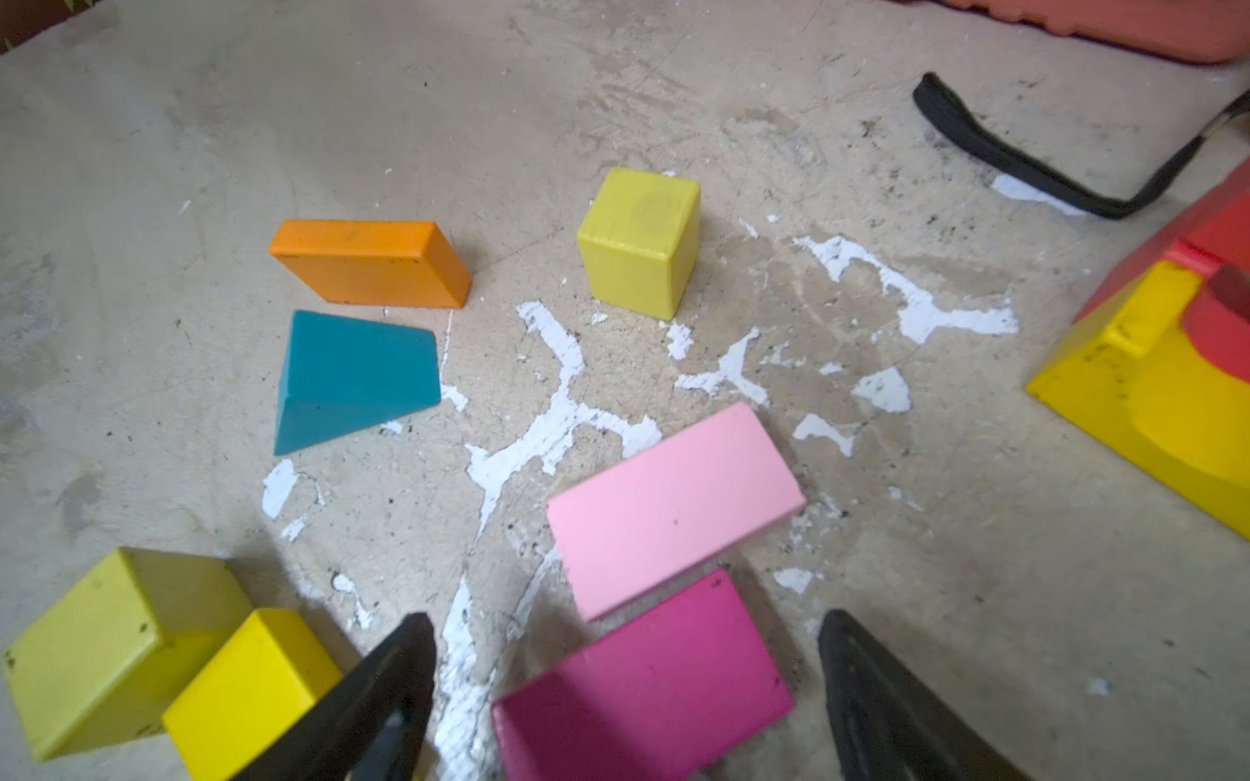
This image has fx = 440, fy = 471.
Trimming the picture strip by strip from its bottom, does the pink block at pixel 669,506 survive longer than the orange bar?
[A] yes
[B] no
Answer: B
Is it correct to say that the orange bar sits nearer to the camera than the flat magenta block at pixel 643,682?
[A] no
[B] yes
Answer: A
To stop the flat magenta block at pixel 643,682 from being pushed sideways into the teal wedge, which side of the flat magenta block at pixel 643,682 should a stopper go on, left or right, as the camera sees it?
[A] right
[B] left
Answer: B
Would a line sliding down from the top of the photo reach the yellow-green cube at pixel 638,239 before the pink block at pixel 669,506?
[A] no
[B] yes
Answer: B
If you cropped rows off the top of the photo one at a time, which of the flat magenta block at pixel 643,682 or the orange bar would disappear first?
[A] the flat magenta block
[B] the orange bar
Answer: B
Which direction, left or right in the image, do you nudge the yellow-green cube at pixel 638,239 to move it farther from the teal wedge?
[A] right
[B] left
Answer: A
